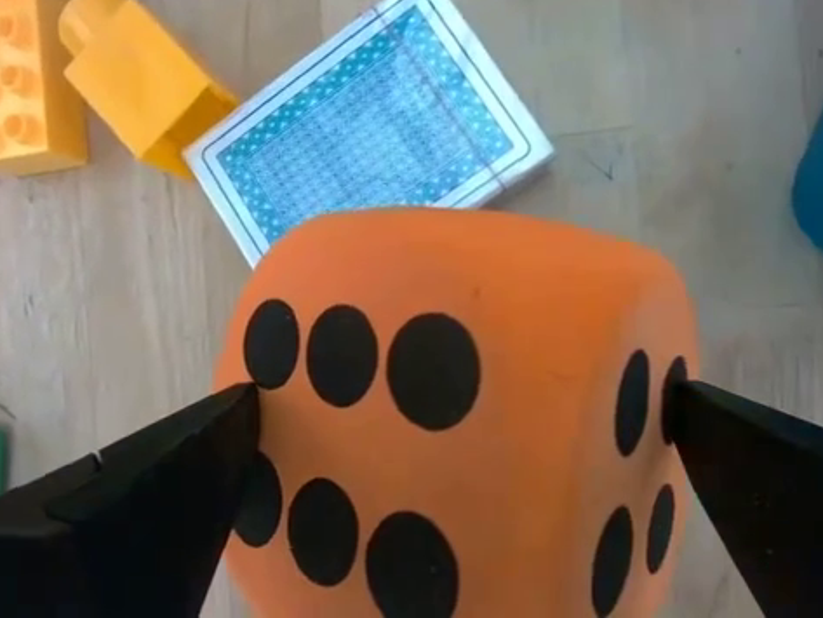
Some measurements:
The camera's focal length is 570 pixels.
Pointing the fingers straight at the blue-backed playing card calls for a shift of 0.02 m left and 0.05 m up.
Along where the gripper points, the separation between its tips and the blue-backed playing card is 0.06 m.
